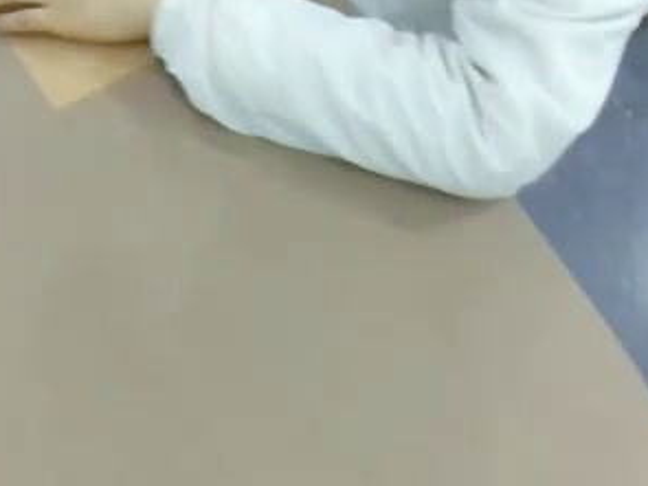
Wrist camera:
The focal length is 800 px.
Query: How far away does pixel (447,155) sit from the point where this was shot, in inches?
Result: 20 inches
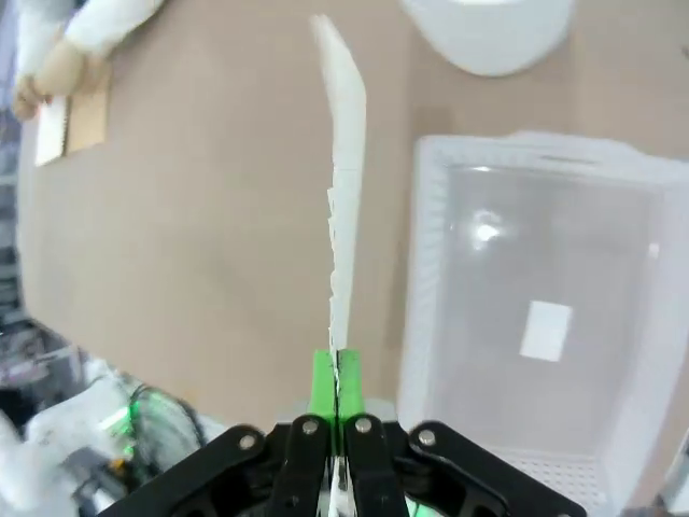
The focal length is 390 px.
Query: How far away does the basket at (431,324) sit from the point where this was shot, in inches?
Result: 13 inches
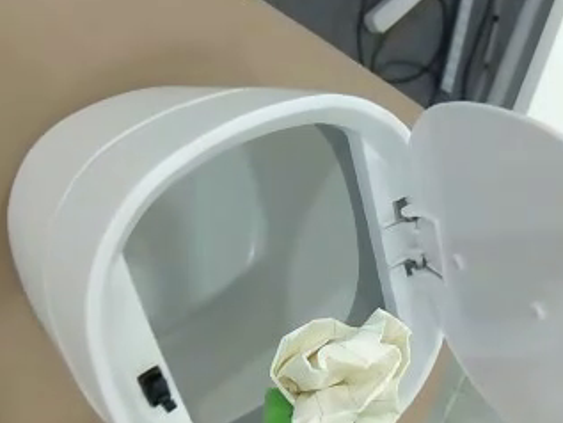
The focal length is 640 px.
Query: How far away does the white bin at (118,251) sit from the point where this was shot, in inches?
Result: 7 inches
